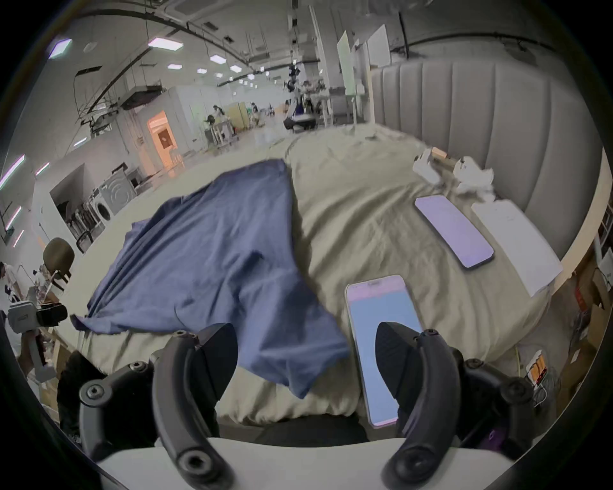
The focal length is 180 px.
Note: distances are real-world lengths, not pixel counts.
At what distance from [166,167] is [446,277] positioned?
818.0 cm

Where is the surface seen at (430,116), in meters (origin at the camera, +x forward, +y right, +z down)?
(0.433, 0.436, -0.456)

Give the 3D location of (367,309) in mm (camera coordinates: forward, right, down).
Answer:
(179, 65, 69)

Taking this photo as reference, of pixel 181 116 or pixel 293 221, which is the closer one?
pixel 293 221

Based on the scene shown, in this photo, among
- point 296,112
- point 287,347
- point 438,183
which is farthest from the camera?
point 296,112

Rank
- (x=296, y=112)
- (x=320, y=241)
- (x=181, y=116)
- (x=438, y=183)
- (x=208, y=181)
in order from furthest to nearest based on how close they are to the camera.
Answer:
(x=181, y=116)
(x=296, y=112)
(x=208, y=181)
(x=438, y=183)
(x=320, y=241)

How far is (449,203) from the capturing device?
0.883 ft

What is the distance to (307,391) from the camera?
12.3cm

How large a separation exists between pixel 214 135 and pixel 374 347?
22.457ft

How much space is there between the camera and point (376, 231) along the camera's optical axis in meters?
0.262

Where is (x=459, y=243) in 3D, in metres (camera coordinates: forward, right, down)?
(0.207, 0.227, -0.002)

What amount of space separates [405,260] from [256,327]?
19.8 centimetres

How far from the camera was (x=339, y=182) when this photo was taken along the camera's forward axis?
15.20 inches

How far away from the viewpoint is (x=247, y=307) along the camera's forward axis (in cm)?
19.7

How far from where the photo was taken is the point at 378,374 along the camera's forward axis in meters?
0.131

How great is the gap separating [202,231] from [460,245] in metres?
0.478

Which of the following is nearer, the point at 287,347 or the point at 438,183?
the point at 287,347

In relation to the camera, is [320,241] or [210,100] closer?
[320,241]

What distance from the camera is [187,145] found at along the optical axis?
17.081 ft

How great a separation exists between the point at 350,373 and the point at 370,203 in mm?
272

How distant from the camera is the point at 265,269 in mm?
221

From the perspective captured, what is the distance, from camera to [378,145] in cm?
55.0

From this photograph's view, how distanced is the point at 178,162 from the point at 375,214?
23.395 ft
